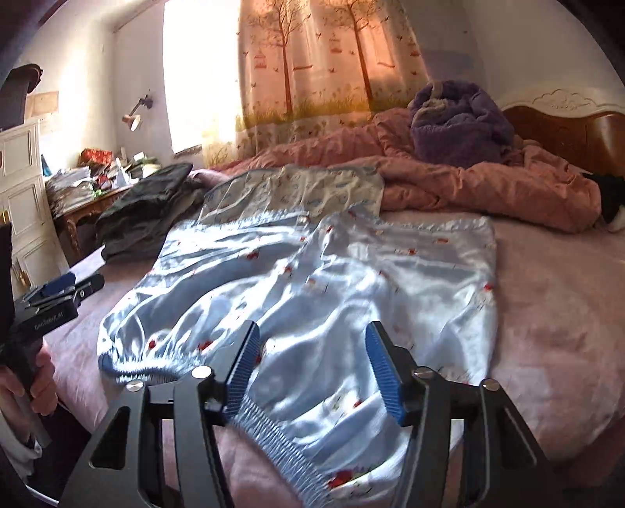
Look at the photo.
which is nearer, the pants at [332, 274] or pixel [404, 88] -> pants at [332, 274]
Compute the depth of pixel [151, 147] in camera coordinates. Report lengths in centimetres. -> 141.3
How far off is pixel [240, 190] from whoever took this picture? Report lengths in centimetres. -> 58.4
Checking: how far is pixel [403, 278] from my camera right now? Report lengths in centimetres. -> 24.5
Which one's nearer, pixel [193, 131] or pixel [265, 215]? -> pixel [265, 215]
Estimate the true distance between pixel [265, 215] and the pants at [332, 274]. Report lengths in centimetres. -> 28.3
Depth to pixel [256, 344], please. Report lengths in centimetres. -> 10.7
Distance, pixel [256, 344] to pixel [404, 88]? Report lengths in centimetres. -> 156.7
